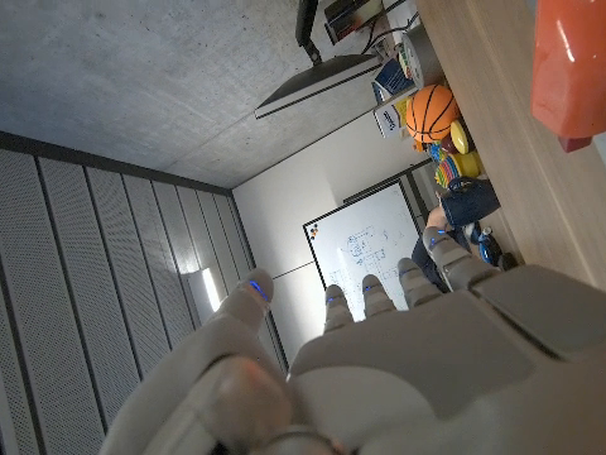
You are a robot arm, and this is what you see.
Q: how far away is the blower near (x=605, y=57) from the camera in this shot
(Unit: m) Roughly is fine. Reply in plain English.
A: The blower near (x=605, y=57) appears at a camera distance of 0.11m.
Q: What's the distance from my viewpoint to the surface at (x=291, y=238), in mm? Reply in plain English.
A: The camera is separated from the surface at (x=291, y=238) by 2492mm.
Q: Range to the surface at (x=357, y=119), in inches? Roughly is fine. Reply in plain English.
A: The estimated depth of the surface at (x=357, y=119) from the camera is 92in.
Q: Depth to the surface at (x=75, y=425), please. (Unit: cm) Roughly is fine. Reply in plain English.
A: The camera is separated from the surface at (x=75, y=425) by 112cm.
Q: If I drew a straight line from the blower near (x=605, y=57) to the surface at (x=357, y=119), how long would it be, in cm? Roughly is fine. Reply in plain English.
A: The segment joining the blower near (x=605, y=57) and the surface at (x=357, y=119) has a length of 237cm.
